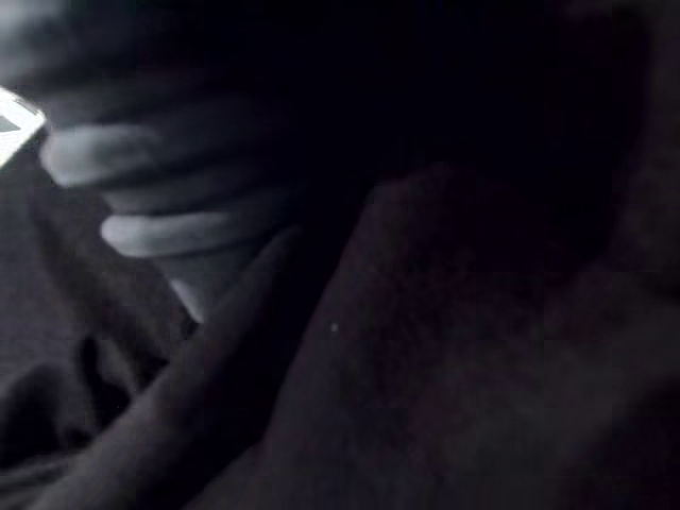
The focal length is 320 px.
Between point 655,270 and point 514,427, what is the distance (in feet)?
0.145

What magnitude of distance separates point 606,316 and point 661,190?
0.031m

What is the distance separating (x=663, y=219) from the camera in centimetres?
6.4

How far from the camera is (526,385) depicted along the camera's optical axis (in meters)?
0.067

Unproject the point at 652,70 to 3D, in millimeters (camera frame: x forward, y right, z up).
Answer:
(66, 69, 42)

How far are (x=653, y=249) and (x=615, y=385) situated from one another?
0.093ft

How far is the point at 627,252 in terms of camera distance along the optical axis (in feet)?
0.218

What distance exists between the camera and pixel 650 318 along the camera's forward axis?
0.205 ft

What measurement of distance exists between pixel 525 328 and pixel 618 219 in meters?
0.032

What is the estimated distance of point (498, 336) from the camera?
6.8 cm

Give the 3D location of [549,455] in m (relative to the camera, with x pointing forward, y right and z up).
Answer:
(0.059, 0.041, -0.035)

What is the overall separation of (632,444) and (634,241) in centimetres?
4.2

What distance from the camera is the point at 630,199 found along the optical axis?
0.228 ft

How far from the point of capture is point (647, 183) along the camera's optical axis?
71 millimetres

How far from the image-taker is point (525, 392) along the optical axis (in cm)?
6.6

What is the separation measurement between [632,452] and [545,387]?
0.022 metres

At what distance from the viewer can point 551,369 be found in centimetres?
6.5

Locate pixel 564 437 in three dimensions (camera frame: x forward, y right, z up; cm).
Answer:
(6.8, 5.0, -3.7)
